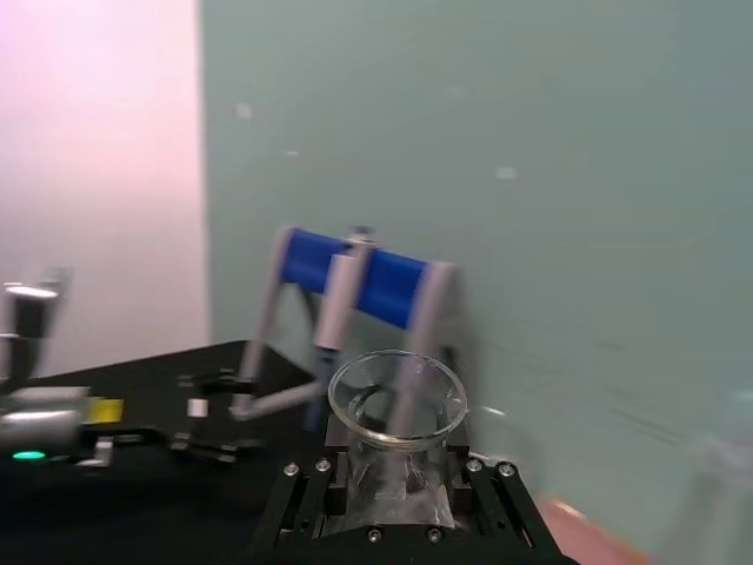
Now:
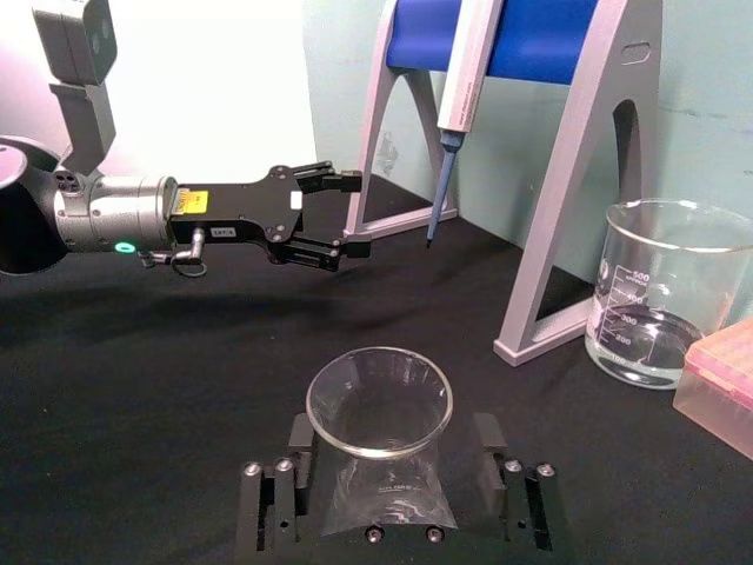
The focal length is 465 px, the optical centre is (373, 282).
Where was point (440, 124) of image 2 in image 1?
[320, 342]
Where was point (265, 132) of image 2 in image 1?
[161, 295]
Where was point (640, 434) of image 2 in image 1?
out of view
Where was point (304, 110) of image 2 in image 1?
[202, 276]
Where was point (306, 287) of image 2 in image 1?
[197, 471]
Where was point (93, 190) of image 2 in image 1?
[9, 406]
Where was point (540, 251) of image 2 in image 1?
hidden
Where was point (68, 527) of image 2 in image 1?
out of view
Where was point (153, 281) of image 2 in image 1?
[36, 467]
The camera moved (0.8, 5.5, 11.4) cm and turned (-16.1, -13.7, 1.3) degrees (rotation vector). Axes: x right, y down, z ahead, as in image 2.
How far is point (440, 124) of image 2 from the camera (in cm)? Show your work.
Match in image 1: (320, 342)
Lens distortion: small
Corrected for the turn = (320, 342) rotated by (16.1, 13.7, -1.3) degrees = (432, 210)
Parallax in y = 210 - 124 = 86 px
Pixels from centre = 210 - 282 = -72 px
Depth = (focal length · move down - pixels from centre · move ahead) / parallax = (465 · 5.5 - (-72) · 11.4) / 86 = (2557.5 - (-820.8)) / 86 = 3378.3 / 86 = 39.3 cm
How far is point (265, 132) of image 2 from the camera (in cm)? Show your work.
Match in image 1: (161, 295)
Lens distortion: small
Corrected for the turn = (161, 295) rotated by (16.1, 13.7, -1.3) degrees = (279, 169)
Parallax in y = 169 - 132 = 37 px
Pixels from centre = 169 - 282 = -113 px
Depth = (focal length · move down - pixels from centre · move ahead) / parallax = (465 · 5.5 - (-113) · 11.4) / 37 = (2557.5 - (-1288.2)) / 37 = 3845.7 / 37 = 103.9 cm
